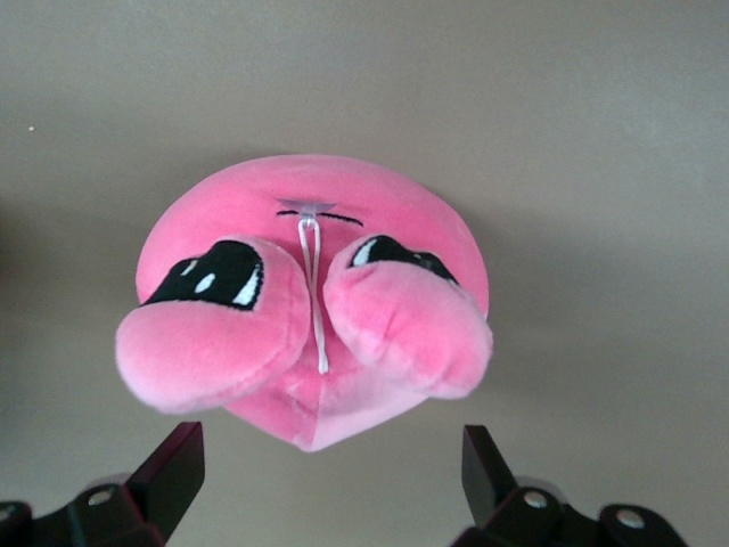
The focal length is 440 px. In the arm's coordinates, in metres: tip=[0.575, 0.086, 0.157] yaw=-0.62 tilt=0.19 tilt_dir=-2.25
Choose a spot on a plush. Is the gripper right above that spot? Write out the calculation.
Plush: pixel (370, 329)
Going straight down, the gripper lands at: (341, 408)
Gap right in the image ≈ 0.012 m
Gap up in the image ≈ 0.052 m
Image right, in the arm's axes = (cos(yaw), sin(yaw)) = (cos(-0.62), sin(-0.62)) = (0.814, -0.581)
Image up, in the arm's axes = (-sin(yaw), cos(yaw)) = (0.581, 0.814)
Move = gap right × image right + gap up × image up = 0.012 × (0.814, -0.581) + 0.052 × (0.581, 0.814) = (0.040, 0.035) m
Goal = tip + move = (0.575, 0.086) + (0.040, 0.035) = (0.615, 0.121) m
Distance to move = √(0.040² + 0.035²) = 0.053 m
Lined up (within 0.02 m)? 0.053 ≥ 0.02, so no
